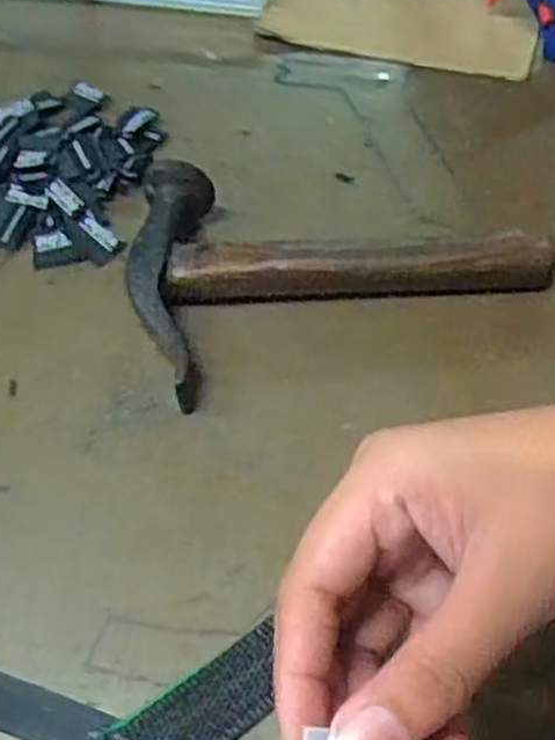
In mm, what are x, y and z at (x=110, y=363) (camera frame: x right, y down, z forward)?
(-70, -2, 365)

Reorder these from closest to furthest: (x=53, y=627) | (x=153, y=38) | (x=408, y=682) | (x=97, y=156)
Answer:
1. (x=408, y=682)
2. (x=53, y=627)
3. (x=97, y=156)
4. (x=153, y=38)

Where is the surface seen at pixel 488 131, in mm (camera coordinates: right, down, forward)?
(113, -127, 450)

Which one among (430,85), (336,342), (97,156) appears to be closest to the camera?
(336,342)

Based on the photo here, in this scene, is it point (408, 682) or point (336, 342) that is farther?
point (336, 342)

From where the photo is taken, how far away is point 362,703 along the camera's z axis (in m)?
0.18

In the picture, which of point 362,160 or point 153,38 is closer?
point 362,160

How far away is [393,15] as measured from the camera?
52.0cm

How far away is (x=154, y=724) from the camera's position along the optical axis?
0.26 meters

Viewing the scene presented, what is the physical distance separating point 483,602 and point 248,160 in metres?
0.31

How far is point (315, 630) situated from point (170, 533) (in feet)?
0.42

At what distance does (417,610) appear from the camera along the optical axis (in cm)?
22.2

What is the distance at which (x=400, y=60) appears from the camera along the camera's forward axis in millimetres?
490

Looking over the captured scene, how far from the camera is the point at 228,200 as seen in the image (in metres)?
0.43

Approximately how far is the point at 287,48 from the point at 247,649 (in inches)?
14.37

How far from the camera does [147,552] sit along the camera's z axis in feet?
1.02

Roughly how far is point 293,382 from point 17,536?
0.407ft

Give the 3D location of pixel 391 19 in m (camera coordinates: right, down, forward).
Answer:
(0.069, -0.209, 0.516)

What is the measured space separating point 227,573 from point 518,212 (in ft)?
0.72

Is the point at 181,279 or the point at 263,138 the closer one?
the point at 181,279

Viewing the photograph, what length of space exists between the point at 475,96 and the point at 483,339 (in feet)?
0.58

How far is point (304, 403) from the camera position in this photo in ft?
1.14

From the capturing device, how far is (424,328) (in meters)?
0.36
